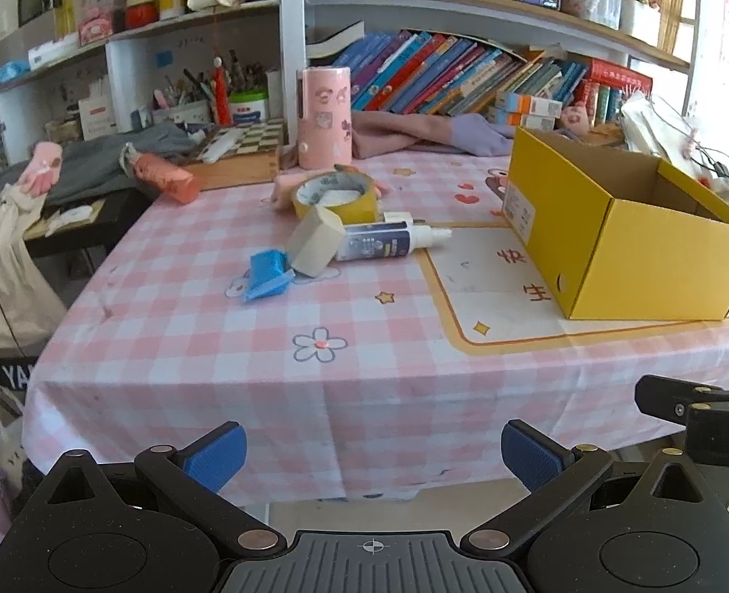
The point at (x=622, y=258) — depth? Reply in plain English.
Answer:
Seen from the camera, the point at (x=622, y=258) lies at a depth of 26.4 cm.
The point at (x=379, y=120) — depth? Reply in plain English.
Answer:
The distance between the camera and the point at (x=379, y=120) comes out to 65.5 cm.
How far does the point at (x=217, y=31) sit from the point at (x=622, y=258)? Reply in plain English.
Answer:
The segment joining the point at (x=622, y=258) and the point at (x=217, y=31) has a length of 100.0 cm.
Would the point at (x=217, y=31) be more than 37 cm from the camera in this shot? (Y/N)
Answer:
Y
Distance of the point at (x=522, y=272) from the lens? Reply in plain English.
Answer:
In this image, the depth of the point at (x=522, y=272) is roughly 36.1 cm.
